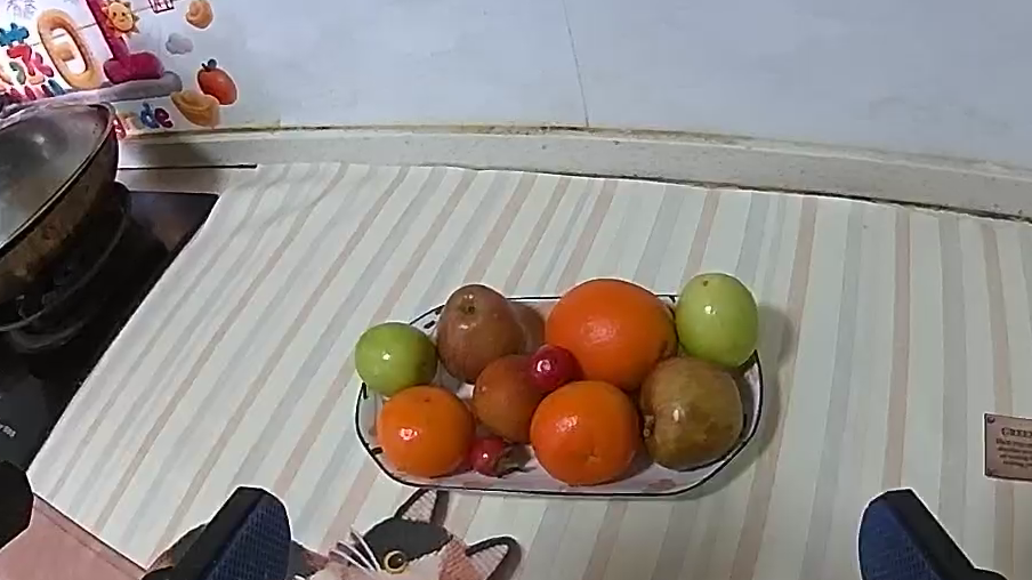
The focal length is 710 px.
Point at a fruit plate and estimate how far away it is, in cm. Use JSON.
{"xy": [648, 480], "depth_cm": 41.7}
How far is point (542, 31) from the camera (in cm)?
56.5
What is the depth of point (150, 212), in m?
0.77
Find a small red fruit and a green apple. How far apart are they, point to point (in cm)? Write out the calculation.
Small red fruit: pixel (554, 367), depth ≈ 41.9 cm
Green apple: pixel (719, 320), depth ≈ 42.1 cm
Offset in the image plane ≈ 10.4 cm
Depth offset = 42.1 - 41.9 = 0.2 cm
Distance = √(offset in the image plane² + depth offset²) = √(10.4² + 0.2²) = 10.4 cm
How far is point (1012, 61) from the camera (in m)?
0.44
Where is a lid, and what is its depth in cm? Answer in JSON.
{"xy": [8, 171], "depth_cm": 55.5}
